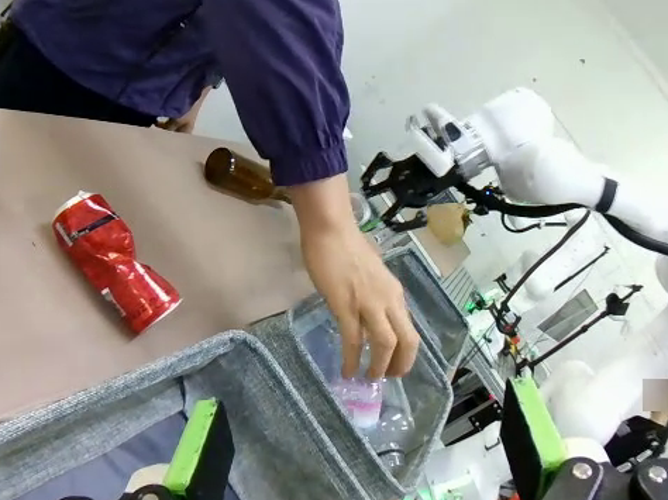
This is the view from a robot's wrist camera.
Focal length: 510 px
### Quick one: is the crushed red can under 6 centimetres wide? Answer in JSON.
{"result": true}

